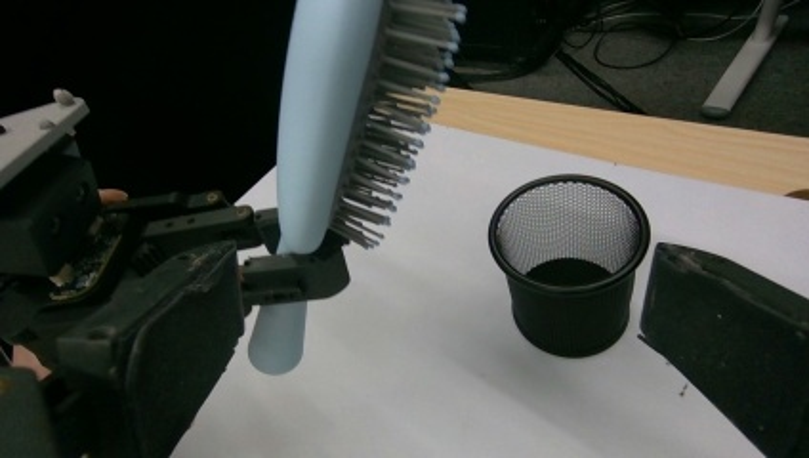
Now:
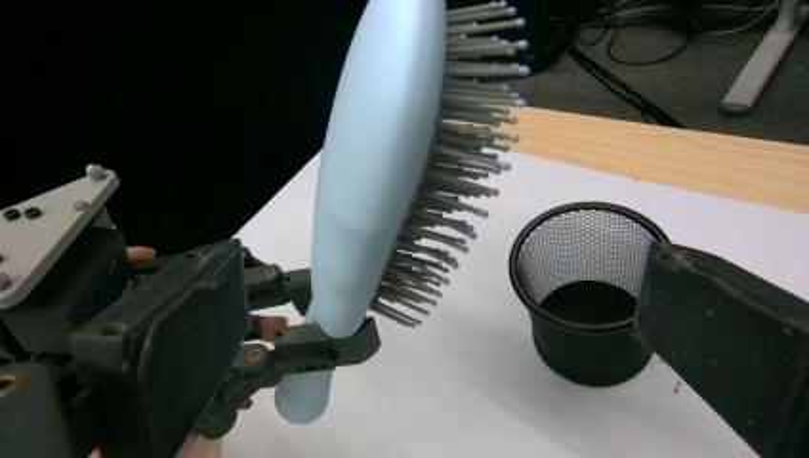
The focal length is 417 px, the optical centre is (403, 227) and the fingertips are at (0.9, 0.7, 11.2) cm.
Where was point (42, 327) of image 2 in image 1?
[4, 241]
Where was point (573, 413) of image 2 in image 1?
[551, 387]
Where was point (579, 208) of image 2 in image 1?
[559, 180]
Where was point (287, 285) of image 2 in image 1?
[258, 222]
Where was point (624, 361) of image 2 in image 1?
[600, 330]
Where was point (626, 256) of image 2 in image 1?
[607, 231]
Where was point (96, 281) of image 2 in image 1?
[61, 204]
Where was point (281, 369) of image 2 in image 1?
[249, 299]
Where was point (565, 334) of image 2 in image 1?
[541, 299]
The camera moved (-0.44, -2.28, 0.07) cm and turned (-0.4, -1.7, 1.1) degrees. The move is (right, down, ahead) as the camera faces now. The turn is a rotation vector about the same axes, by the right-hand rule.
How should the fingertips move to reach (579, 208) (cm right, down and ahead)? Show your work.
In image 1: (559, 180)
Lens distortion: small
Corrected for the turn = (559, 180) rotated by (0.4, 1.7, -1.1) degrees = (572, 173)
Parallax in y = 173 − 208 = -35 px
Pixels from centre = 173 − 227 = -54 px
Depth = (focal length × move down − pixels from centre × move ahead) ÷ parallax = (417 × (-2.28) − (-54) × 0.07) ÷ (-35) = (-950.76 − (-3.78)) ÷ (-35) = -946.98 ÷ (-35) = 27.1 cm
Right of the camera = (x − centre x) × depth ÷ focal length = (579 − 403) × 27.1 ÷ 417 = 11.4 cm
Down from the camera = (y − centre y) × depth ÷ focal length = (208 − 227) × 27.1 ÷ 417 = -1.2 cm
Offset = (right, down, depth) − fingertips = (11.4, -1.2, 27.1) − (0.9, 0.7, 11.2) = (10.5, -1.9, 15.9) cm
Between the fingers? no
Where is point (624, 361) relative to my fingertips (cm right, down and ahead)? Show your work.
In image 1: (600, 330)
Lens distortion: small
Corrected for the turn = (600, 330) rotated by (0.4, 1.7, -1.1) degrees = (617, 324)
Parallax in y = 324 − 361 = -37 px
Pixels from centre = 324 − 227 = 97 px
Depth = (focal length × move down − pixels from centre × move ahead) ÷ parallax = (417 × (-2.28) − 97 × 0.07) ÷ (-37) = (-950.76 − 6.79) ÷ (-37) = -957.55 ÷ (-37) = 25.9 cm
Right of the camera ≈ 13.9 cm
Down from the camera ≈ 8.4 cm
Offset = (right, down, depth) − fingertips = (13.9, 8.4, 25.9) − (0.9, 0.7, 11.2) = (13.0, 7.7, 14.7) cm
Between the fingers? no
